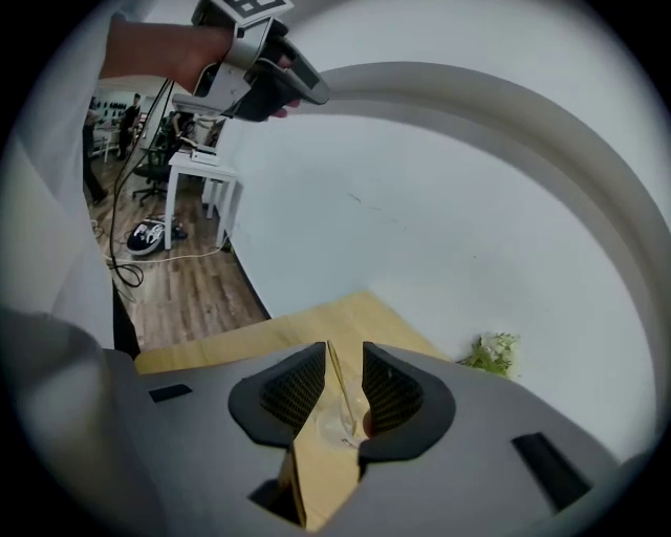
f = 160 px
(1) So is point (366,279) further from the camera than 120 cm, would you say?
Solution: no
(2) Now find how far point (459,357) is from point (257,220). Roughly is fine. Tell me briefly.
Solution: They're about 124 cm apart.
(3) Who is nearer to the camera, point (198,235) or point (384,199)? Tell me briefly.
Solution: Point (384,199) is in front.
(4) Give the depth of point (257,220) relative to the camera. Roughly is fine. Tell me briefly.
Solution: Somewhere near 98 cm.
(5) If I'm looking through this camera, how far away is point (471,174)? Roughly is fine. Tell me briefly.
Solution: I'd say 34 cm.
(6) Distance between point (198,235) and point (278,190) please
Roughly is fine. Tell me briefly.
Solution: Roughly 96 cm in a straight line.
